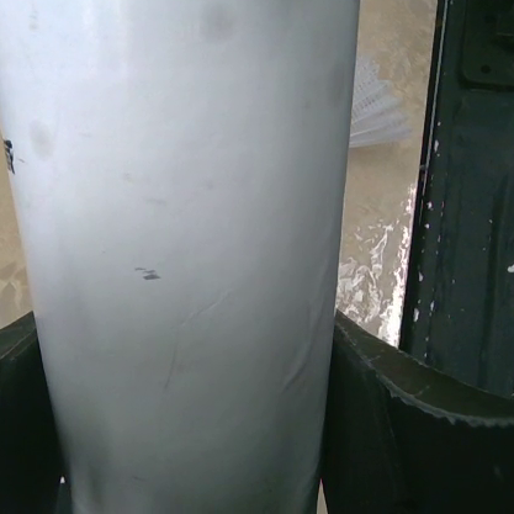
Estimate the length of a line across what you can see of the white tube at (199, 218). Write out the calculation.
True size ≈ 5.4 cm
Endpoints: (17, 218), (340, 218)
Apparent size = 340 - 17 = 323 px
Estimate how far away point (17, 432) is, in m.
0.090
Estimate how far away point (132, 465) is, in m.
0.083
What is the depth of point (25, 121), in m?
0.069
